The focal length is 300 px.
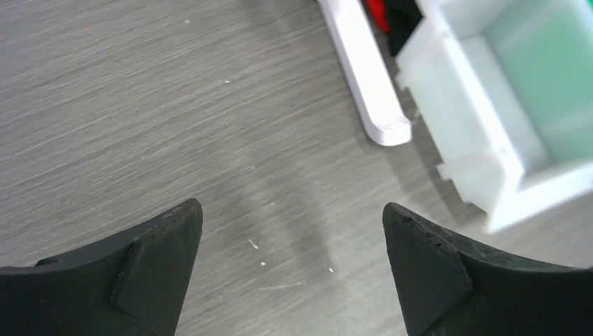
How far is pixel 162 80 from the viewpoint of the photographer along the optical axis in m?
0.27

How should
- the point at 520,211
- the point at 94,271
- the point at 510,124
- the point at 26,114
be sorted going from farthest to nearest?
the point at 510,124
the point at 26,114
the point at 520,211
the point at 94,271

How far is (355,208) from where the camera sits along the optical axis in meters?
0.26

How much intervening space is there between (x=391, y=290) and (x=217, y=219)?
153 mm

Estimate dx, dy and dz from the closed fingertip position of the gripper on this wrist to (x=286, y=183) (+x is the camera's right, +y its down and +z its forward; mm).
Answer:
(-6, -6, 108)

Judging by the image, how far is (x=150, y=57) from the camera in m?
0.27

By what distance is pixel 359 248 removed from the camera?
25.1 cm

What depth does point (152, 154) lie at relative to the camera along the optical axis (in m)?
0.25

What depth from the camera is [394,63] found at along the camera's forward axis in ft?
0.94

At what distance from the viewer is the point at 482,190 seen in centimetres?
23.1

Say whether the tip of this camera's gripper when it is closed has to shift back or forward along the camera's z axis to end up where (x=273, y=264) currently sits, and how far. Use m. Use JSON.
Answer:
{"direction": "forward", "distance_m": 0.094}

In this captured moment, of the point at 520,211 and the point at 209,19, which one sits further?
the point at 209,19

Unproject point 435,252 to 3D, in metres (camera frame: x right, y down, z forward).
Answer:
(0.043, 0.025, 0.093)

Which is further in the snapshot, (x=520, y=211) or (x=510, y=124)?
(x=510, y=124)

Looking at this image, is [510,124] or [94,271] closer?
[94,271]

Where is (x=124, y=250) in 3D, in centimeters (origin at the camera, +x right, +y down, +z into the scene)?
(-4.8, 2.3, 8.4)

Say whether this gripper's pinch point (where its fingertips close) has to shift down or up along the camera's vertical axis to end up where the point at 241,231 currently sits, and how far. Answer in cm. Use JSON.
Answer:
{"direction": "down", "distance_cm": 3.2}

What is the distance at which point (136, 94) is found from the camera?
0.26 meters

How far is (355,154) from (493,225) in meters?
0.12

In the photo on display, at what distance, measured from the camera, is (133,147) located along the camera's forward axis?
9.99 inches

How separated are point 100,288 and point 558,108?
0.34 metres

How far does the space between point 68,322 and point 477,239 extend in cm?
28.5

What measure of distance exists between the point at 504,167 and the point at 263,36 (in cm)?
22.5

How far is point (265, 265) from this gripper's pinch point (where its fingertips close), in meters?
0.11

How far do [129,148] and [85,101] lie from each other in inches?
2.29

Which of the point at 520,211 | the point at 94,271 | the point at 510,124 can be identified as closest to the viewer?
the point at 94,271

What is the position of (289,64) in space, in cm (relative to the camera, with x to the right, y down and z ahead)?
(-0.6, -9.8, 27.8)
